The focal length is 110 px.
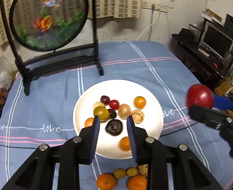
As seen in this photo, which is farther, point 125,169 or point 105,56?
point 105,56

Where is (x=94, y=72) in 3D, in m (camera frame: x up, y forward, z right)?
(0.096, 0.462, -0.094)

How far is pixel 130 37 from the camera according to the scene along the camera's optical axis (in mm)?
1083

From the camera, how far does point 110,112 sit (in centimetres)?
30.6

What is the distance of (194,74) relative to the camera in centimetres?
100.5

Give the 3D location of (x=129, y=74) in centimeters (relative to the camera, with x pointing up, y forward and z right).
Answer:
(8.1, 44.6, 5.3)

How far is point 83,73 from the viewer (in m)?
0.453

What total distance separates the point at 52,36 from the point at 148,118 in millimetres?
431

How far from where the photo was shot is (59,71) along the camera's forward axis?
1.482ft

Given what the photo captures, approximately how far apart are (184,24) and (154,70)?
3.953 ft

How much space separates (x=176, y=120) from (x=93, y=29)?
43.3 cm

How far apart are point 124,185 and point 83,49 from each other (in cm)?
47.2

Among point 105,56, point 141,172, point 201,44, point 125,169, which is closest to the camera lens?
point 141,172

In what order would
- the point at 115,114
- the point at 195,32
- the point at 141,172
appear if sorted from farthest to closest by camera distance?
the point at 195,32 > the point at 115,114 > the point at 141,172

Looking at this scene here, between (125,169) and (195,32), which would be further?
(195,32)

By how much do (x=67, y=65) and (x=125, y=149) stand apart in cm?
38.7

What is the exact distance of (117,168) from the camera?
0.781 ft

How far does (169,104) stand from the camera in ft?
1.186

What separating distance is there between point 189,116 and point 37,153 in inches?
5.59

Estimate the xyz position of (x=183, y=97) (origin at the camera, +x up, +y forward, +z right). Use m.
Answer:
(-0.014, 0.375, 0.255)

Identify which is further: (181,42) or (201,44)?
(201,44)

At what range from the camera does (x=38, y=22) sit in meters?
0.254

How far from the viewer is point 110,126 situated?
0.281 m
